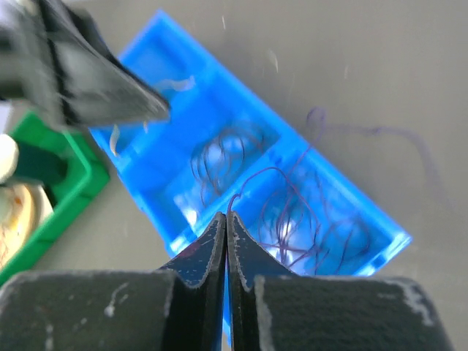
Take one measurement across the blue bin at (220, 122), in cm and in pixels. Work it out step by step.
True span ≈ 20.9 cm
Edge pixels: (169, 252), (287, 123)
Apparent span = √((287 - 169)² + (252 - 123)²) = 175 px
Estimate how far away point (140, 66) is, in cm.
47.4
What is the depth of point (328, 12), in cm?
45.9
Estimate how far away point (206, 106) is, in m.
0.415
